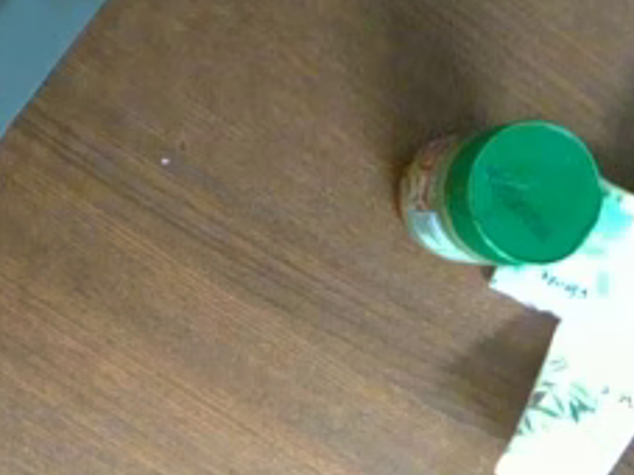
Q1. Let's figure out how wide the jar near [504, 191] is. No need to be exact.
A1. 60 millimetres

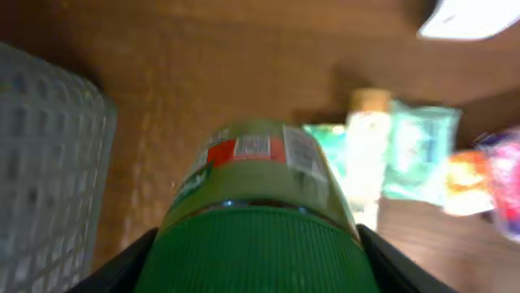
Q2. Let's figure out how wide the teal plastic packet near [425, 124] is. No need to be exact.
A2. 71 millimetres

